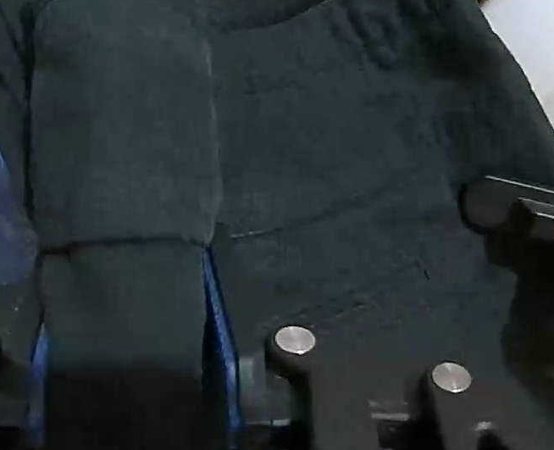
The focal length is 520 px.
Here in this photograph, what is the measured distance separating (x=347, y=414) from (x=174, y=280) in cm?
4.2

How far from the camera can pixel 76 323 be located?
0.09 metres

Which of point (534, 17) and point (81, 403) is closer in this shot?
point (81, 403)

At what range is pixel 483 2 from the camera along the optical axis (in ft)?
4.53

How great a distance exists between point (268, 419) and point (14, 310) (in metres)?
0.05

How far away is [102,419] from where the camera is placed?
0.09 meters

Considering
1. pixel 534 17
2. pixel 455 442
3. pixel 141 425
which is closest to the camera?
pixel 455 442

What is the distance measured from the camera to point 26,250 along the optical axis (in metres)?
0.20

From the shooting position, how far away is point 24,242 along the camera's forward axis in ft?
0.67

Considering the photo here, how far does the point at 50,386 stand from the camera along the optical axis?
0.09 meters

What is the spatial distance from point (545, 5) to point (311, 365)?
1433mm

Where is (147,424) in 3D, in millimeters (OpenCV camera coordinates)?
(-21, 37, 89)

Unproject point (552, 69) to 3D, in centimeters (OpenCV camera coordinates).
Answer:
(72.5, -33.4, 115.8)

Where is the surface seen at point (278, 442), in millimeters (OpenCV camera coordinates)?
(2, 34, 77)

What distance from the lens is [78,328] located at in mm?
90

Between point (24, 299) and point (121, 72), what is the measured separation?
0.169ft

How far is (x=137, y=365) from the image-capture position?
0.09m

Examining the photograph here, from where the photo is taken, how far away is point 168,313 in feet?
0.32

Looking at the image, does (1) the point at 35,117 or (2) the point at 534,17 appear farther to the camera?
(2) the point at 534,17

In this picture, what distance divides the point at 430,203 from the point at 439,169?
0.01 metres

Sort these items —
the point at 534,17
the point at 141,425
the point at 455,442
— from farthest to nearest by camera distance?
the point at 534,17 → the point at 141,425 → the point at 455,442

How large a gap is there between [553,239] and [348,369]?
12.3 cm
